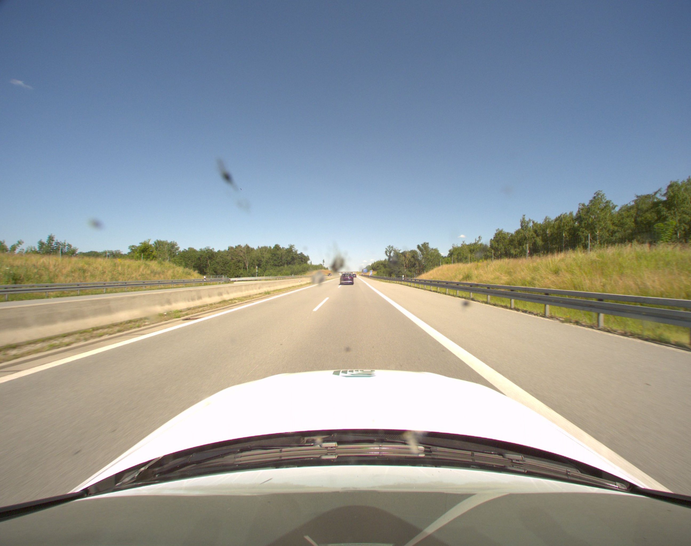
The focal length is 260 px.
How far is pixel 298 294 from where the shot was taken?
19.3 metres

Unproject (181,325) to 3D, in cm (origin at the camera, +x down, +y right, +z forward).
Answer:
(163, -521, 800)

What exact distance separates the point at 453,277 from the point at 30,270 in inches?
1432

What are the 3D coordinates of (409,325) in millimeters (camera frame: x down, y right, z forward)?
(1545, 1711, 7424)

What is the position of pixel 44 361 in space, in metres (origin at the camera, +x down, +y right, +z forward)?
(1.61, -5.56, 4.69)

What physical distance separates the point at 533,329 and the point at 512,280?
11161mm

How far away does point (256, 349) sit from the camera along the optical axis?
5.31m

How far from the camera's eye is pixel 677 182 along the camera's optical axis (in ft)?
138

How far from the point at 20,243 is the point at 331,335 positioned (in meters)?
37.9

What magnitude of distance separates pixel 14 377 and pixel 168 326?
12.2 ft

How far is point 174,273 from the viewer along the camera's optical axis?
36.2 metres

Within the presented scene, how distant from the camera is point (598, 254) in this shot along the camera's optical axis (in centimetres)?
1321

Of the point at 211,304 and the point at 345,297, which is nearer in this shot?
the point at 211,304

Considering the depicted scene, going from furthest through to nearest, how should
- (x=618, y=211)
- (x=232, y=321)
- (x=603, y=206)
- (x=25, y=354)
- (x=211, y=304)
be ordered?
(x=618, y=211) → (x=603, y=206) → (x=211, y=304) → (x=232, y=321) → (x=25, y=354)

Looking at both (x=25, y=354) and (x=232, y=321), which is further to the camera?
(x=232, y=321)

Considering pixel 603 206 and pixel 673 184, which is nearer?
pixel 673 184

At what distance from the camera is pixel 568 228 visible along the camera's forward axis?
62.4 metres

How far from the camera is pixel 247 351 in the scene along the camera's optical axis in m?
5.19

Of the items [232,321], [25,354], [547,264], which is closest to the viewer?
[25,354]

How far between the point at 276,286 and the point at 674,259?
23730mm

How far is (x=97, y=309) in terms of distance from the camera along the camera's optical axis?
7203 millimetres

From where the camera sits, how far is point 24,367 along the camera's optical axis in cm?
446

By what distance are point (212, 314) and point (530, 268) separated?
18.5 meters
